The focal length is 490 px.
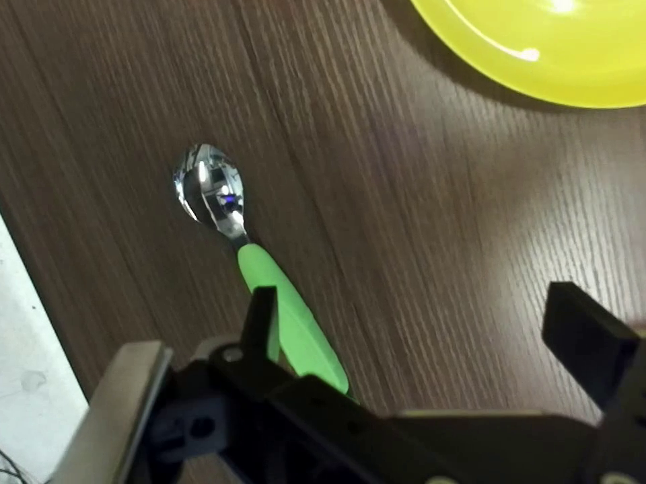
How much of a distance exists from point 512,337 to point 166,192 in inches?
7.27

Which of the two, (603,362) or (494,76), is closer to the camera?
(603,362)

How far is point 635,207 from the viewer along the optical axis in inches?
8.93

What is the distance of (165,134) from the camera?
0.234 m

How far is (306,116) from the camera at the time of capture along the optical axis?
0.746 feet

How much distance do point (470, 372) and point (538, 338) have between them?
0.124 feet

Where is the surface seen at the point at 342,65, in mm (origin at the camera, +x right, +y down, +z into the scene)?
(9, -79, 221)

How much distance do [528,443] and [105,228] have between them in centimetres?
22.0

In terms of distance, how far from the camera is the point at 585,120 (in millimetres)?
220

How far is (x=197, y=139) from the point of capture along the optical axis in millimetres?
233

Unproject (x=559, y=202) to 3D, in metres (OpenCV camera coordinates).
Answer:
(0.110, -0.018, 0.229)

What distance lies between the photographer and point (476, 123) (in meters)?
0.223

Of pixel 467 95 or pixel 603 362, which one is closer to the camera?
pixel 603 362

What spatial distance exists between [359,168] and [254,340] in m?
0.128

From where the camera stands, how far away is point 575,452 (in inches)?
3.37

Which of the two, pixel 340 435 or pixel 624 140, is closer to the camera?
pixel 340 435

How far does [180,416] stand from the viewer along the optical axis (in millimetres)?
107

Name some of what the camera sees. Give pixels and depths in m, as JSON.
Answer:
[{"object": "yellow plate", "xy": [603, 46], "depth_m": 0.210}, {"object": "tabletop", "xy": [422, 228], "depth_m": 0.236}, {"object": "green spoon", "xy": [271, 269], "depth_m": 0.241}]
